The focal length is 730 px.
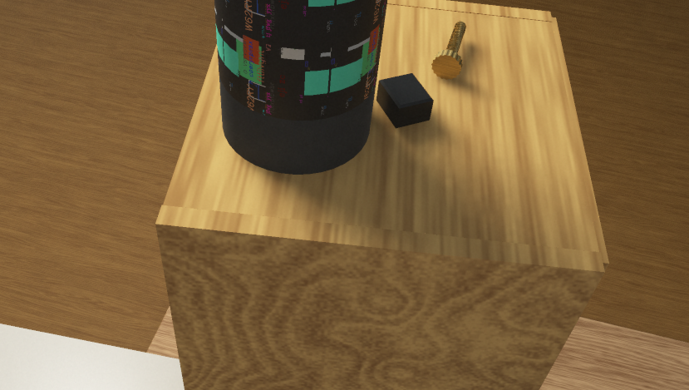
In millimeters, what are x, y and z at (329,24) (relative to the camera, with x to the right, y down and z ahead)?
(-7, -79, 337)

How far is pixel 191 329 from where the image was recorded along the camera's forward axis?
44.6 centimetres

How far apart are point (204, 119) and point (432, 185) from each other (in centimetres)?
14.0

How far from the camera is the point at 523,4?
2.808 metres

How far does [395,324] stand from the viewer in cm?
42.5

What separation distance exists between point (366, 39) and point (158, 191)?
1.737 m

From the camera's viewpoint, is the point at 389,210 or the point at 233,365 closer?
the point at 389,210

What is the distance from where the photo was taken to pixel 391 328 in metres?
0.429

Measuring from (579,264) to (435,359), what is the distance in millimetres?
118

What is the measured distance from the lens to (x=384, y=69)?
478mm

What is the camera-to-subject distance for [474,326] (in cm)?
42.0

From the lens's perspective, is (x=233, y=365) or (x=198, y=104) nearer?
(x=198, y=104)

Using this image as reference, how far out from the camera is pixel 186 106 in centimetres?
226.0

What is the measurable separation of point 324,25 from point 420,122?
0.414ft

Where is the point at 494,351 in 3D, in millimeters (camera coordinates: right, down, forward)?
(90, 94, 438)

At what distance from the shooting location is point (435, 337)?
432 millimetres

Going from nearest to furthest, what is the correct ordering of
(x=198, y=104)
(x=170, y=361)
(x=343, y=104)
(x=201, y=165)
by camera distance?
(x=343, y=104) → (x=201, y=165) → (x=198, y=104) → (x=170, y=361)
